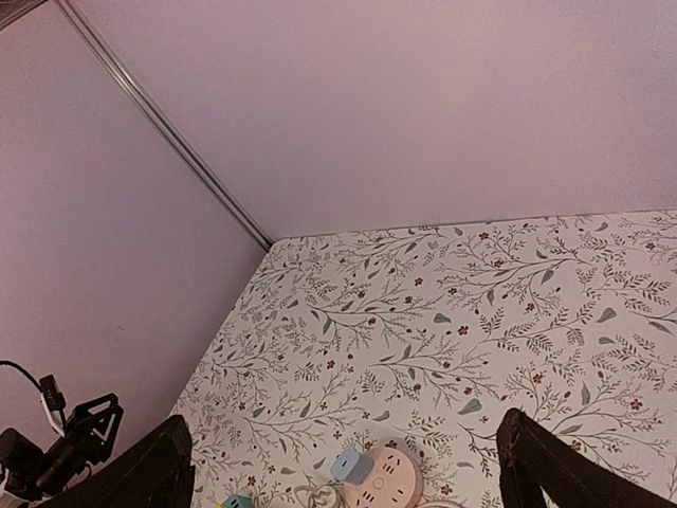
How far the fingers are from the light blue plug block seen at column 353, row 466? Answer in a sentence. The straight-line distance between the gripper tips and the light blue plug block seen at column 353, row 466 is 356 millimetres.
